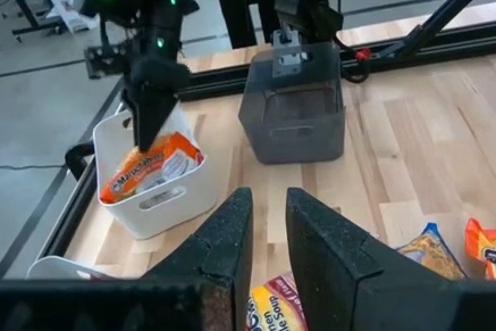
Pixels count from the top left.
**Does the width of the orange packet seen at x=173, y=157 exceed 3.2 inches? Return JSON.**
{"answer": false}

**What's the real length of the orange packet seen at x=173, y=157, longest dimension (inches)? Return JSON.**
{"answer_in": 4.4}

